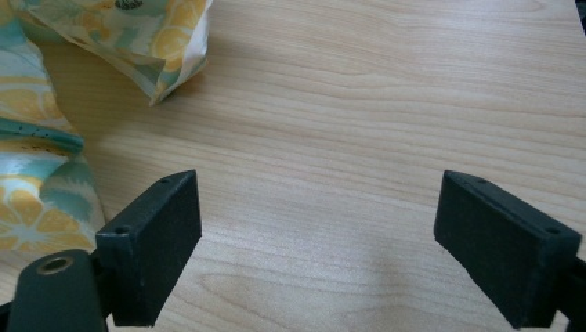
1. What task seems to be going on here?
Unclear; the gripper is open and holding nothing.
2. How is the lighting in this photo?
Soft and slightly dim.
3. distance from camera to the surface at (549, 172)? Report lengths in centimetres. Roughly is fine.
14 cm
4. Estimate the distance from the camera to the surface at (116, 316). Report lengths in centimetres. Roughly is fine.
7 cm
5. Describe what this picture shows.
Two dark gripper jaws are held open over a light wood-grain surface, with lemon-patterned material in yellow, white and teal at the upper left.
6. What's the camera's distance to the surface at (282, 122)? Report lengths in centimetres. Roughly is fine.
16 cm
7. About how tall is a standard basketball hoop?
About 3 metres (10 feet).
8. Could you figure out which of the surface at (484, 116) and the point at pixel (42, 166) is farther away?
The surface at (484, 116)
